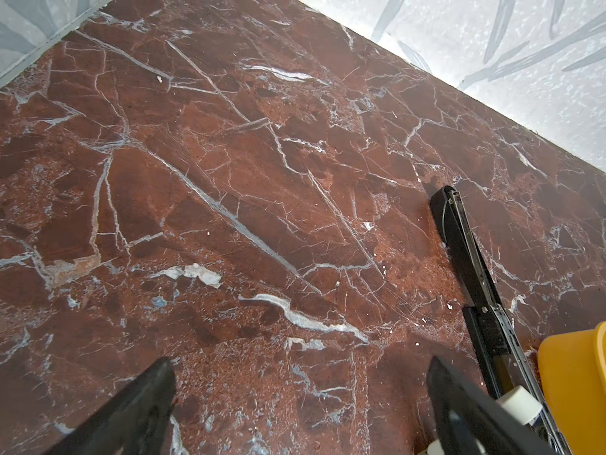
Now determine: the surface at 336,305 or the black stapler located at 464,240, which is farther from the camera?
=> the black stapler located at 464,240
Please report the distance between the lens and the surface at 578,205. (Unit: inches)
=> 18.7 in
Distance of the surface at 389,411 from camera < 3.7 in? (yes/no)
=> no
